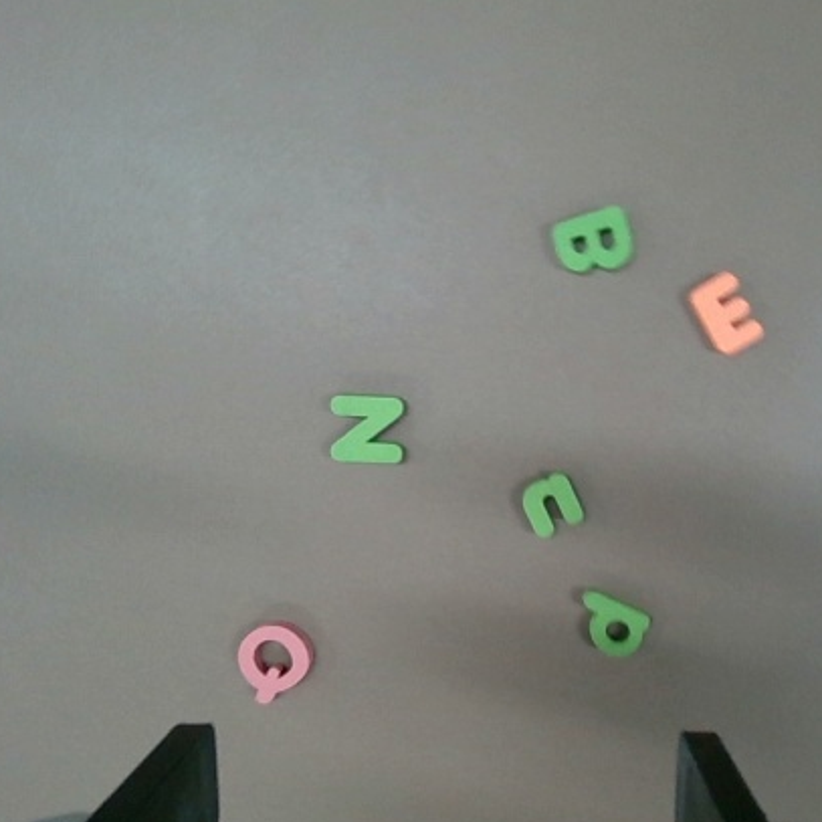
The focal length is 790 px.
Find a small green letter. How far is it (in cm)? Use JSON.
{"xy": [596, 239], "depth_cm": 33.4}
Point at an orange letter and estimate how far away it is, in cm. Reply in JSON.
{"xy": [726, 320], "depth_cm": 34.0}
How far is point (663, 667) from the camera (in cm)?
37.1
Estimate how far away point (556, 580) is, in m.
0.364
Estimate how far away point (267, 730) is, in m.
0.373
